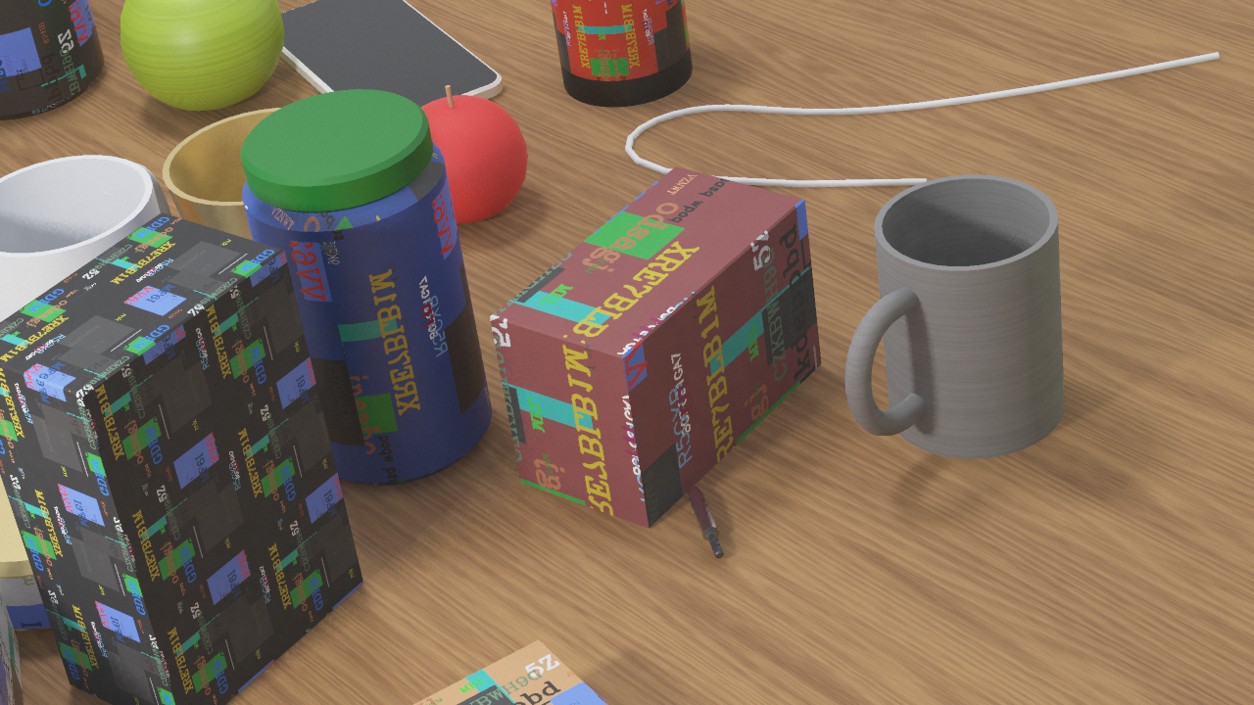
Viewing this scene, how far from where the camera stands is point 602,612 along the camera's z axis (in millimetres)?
931

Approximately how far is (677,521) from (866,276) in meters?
0.183

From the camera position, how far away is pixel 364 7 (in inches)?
53.96

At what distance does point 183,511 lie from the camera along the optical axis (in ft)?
2.853

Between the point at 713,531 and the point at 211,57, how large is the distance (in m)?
0.447

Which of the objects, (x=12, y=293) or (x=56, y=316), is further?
(x=12, y=293)

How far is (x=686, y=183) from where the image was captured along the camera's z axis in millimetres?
1022

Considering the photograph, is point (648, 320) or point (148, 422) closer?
point (148, 422)

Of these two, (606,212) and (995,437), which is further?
(606,212)

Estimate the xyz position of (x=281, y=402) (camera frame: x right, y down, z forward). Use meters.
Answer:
(-0.124, 0.018, 0.897)

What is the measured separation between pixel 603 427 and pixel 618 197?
0.252 meters

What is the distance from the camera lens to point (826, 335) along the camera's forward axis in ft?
3.492

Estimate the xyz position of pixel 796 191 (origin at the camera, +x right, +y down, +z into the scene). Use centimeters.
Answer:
(7.9, -7.5, 116.6)

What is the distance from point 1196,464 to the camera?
96.0 cm

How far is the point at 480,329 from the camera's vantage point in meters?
1.102

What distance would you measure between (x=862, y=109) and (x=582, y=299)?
30.5cm

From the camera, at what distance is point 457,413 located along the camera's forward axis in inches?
39.53

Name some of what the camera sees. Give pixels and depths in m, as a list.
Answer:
- jar [373,278]: 0.954 m
